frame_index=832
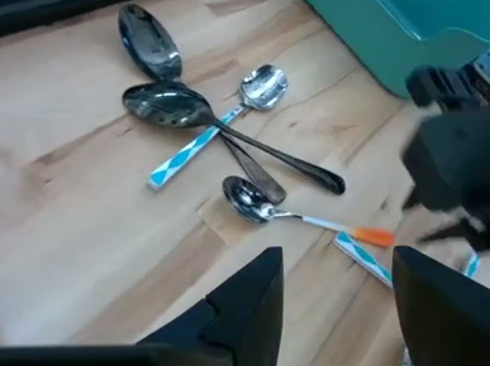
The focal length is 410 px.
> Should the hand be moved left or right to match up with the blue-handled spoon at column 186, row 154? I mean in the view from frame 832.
Left.
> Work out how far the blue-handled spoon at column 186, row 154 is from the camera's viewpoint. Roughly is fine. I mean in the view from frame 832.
31 cm.
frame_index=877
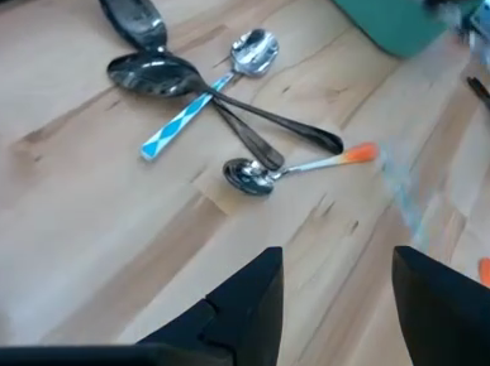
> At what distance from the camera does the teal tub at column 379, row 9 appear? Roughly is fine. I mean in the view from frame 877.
44 cm.
